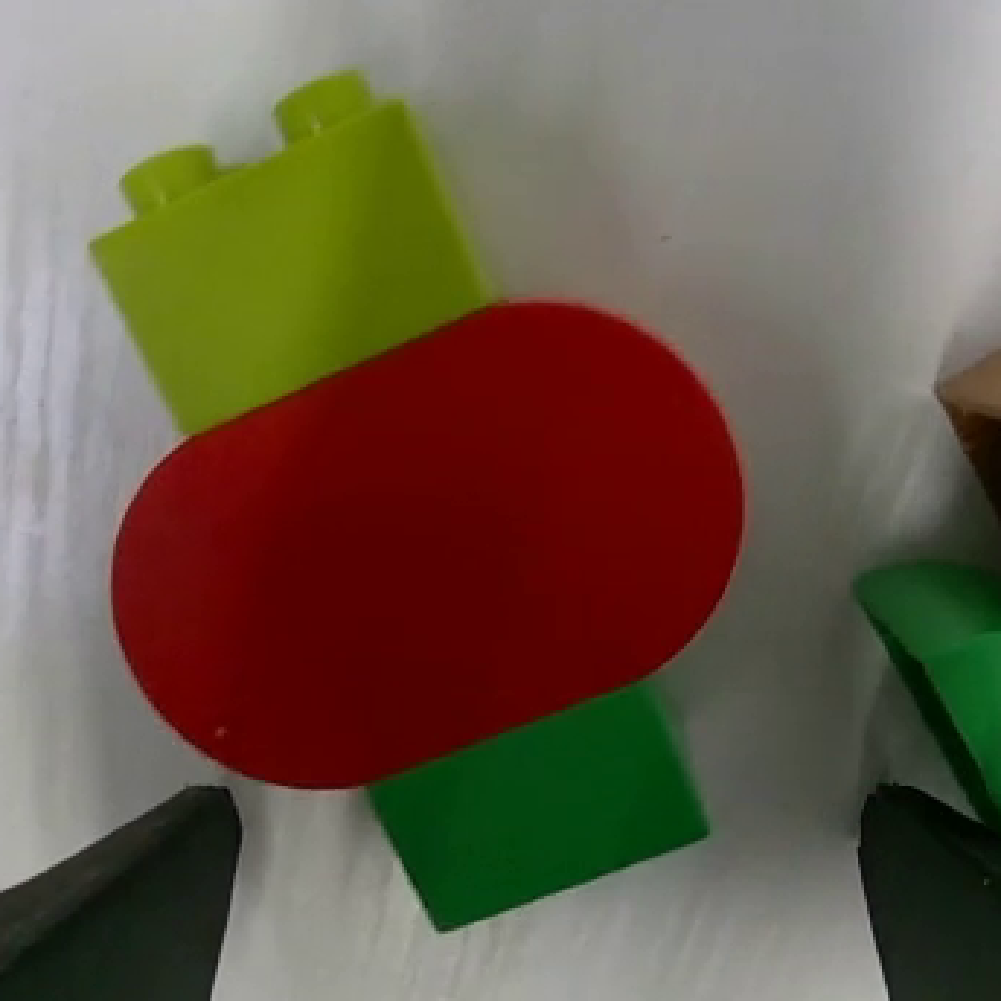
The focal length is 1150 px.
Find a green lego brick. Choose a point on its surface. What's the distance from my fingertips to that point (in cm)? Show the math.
Where the fingertips would meet: at (543, 820), depth ≈ 14.9 cm
Green lego brick: at (269, 274), depth ≈ 10.3 cm
Ahead = object depth − fingertip depth = 10.3 − 14.9 = -4.6 cm
Right of the fingertips ≈ -2.4 cm
Down from the fingertips ≈ -5.6 cm
Distance = √(ahead² + right² + down²) = √((-4.6)² + (-2.4)² + (-5.6)²) = 7.6 cm
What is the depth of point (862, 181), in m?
0.127
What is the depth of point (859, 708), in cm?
14.6
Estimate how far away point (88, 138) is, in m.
0.126
